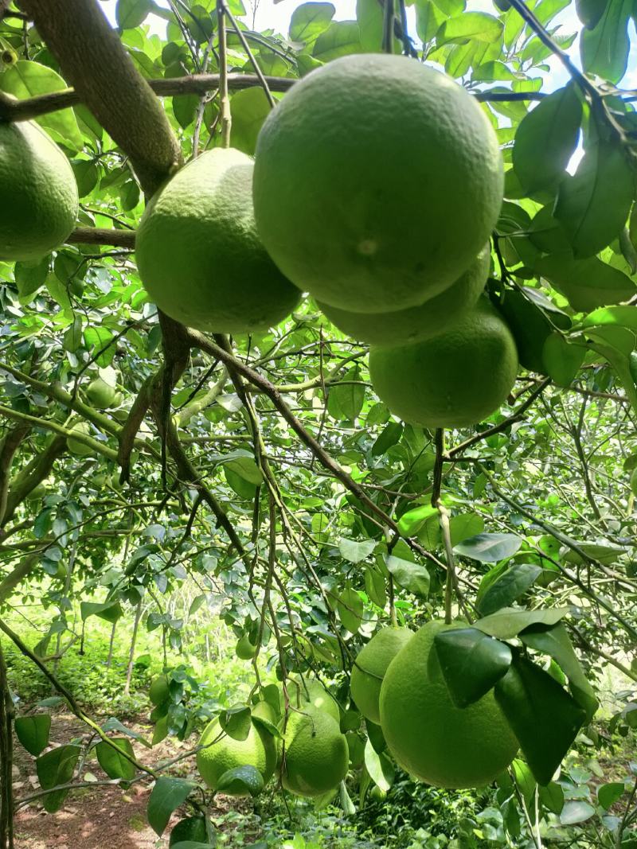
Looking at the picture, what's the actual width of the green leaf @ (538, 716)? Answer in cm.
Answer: 5.3
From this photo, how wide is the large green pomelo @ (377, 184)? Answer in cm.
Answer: 15.8
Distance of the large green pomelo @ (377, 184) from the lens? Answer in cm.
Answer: 50.0
